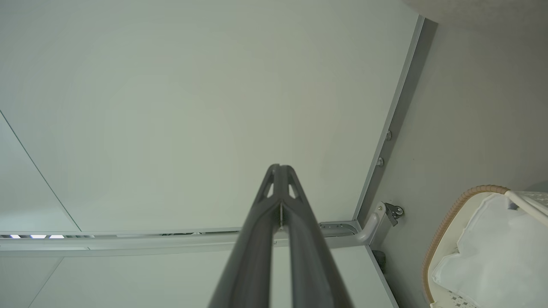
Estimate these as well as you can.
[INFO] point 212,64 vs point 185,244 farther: point 185,244
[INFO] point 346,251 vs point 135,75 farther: point 346,251
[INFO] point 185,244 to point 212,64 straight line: 63.7 cm
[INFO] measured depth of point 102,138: 61.3 cm
